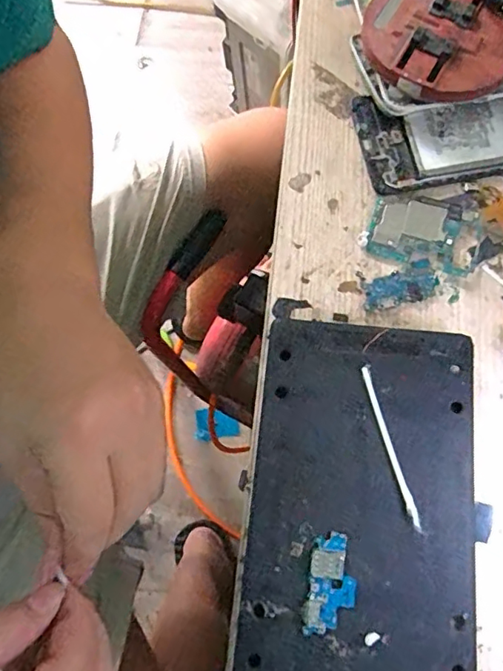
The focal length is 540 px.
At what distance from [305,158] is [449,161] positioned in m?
0.090

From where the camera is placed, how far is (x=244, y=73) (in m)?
1.007

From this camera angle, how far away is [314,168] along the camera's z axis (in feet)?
1.076

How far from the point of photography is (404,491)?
260 millimetres

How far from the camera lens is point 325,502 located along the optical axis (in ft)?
0.864

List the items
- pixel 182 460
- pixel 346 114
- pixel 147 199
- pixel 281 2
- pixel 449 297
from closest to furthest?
pixel 449 297, pixel 346 114, pixel 147 199, pixel 281 2, pixel 182 460

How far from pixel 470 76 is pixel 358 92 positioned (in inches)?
2.87

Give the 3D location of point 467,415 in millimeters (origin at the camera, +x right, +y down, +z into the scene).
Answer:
(113, 41, 269)

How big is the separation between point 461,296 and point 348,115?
5.44 inches

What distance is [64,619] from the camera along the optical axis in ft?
0.895

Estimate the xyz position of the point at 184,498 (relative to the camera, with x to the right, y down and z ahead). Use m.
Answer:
(-0.110, 0.287, 1.008)

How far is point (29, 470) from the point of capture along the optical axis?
0.891ft

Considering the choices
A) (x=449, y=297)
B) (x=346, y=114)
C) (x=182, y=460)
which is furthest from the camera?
(x=182, y=460)

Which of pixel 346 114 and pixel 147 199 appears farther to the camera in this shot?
pixel 147 199

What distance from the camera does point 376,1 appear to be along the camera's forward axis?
0.331m

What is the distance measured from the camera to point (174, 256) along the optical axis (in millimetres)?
589

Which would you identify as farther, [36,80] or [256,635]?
[36,80]

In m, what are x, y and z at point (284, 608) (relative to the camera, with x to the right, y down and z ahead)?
(0.017, 0.124, 0.253)

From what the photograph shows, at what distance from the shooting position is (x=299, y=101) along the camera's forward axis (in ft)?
1.133

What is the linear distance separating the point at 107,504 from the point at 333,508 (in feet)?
0.349

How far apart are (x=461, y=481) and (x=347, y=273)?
0.129 m

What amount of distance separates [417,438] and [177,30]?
4.215 ft

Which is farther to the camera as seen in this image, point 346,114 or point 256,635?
point 346,114
